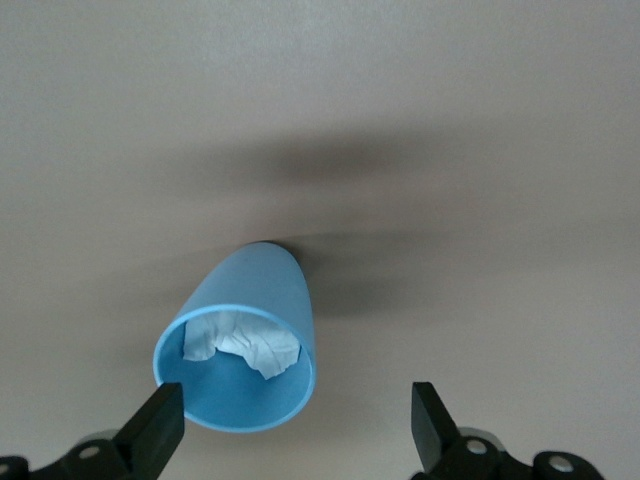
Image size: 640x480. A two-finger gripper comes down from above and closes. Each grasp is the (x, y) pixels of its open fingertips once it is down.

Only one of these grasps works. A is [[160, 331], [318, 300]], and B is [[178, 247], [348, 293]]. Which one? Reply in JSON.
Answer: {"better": "A", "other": "slips"}

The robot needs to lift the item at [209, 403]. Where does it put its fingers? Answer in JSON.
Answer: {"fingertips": [[189, 280], [322, 317]]}

